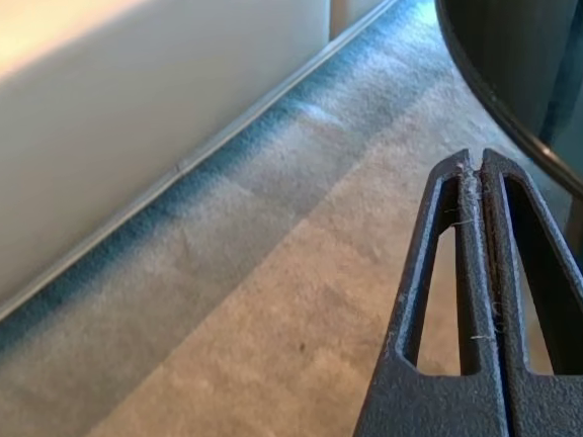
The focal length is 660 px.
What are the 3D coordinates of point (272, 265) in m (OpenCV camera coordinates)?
(-0.024, 0.072, 1.029)

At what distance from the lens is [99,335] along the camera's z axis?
0.962m

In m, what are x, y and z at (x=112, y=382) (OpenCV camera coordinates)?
(-0.222, 0.210, 0.908)

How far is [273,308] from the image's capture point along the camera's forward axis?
38.30 inches

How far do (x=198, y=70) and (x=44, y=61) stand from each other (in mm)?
239

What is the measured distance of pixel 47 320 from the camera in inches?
38.83

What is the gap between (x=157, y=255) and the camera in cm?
105.5

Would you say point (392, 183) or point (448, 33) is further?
point (392, 183)

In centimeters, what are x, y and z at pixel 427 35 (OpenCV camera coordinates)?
(29.9, -40.3, 143.0)

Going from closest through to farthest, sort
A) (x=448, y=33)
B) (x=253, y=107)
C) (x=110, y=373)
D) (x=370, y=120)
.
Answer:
1. (x=448, y=33)
2. (x=110, y=373)
3. (x=253, y=107)
4. (x=370, y=120)

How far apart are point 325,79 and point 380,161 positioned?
260 millimetres

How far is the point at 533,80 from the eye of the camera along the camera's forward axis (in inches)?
23.27

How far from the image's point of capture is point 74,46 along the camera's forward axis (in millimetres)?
718

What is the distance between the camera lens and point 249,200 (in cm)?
113.2

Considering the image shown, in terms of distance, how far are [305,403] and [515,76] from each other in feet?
1.623

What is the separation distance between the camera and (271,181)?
1162 mm

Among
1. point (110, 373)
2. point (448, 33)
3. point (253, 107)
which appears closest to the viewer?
point (448, 33)

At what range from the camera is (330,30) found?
1.164 meters

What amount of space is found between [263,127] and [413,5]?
0.528m

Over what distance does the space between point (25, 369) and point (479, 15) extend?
0.721 meters

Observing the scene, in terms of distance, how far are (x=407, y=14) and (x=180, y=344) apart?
934 millimetres

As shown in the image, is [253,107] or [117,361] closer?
[117,361]

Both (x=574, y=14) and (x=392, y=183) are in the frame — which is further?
(x=392, y=183)
